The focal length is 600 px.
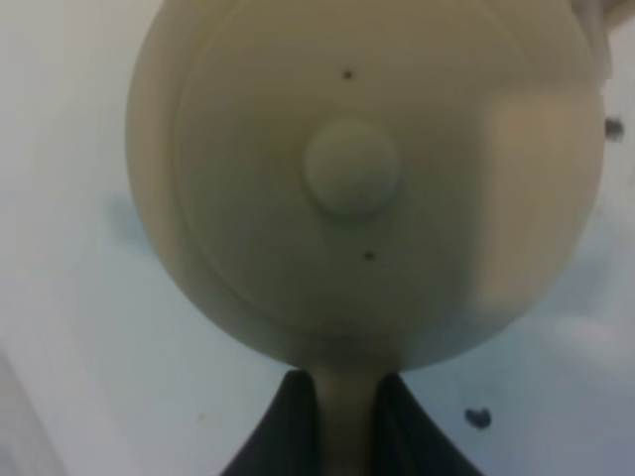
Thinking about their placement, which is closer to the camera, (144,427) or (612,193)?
(612,193)

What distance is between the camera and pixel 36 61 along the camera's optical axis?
0.268 metres

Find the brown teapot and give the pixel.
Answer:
[362,178]

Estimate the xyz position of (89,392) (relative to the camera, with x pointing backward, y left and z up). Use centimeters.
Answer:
(-33.1, 12.7, -8.2)

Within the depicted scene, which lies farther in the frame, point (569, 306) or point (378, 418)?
point (569, 306)

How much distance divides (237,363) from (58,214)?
116mm

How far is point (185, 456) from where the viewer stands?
332mm

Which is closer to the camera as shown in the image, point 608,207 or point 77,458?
point 608,207

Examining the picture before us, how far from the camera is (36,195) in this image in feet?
0.985

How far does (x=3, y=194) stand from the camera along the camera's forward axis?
0.305 metres

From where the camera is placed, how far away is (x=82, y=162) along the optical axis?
0.934 ft

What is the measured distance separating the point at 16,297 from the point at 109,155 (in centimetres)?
11.1

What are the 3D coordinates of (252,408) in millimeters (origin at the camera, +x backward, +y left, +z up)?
(-299, 35, -82)

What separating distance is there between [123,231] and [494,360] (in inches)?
7.07

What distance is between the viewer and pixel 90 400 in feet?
1.090

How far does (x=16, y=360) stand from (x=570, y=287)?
11.79 inches

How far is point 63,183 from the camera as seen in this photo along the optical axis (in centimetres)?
29.4

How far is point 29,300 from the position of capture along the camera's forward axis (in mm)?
326
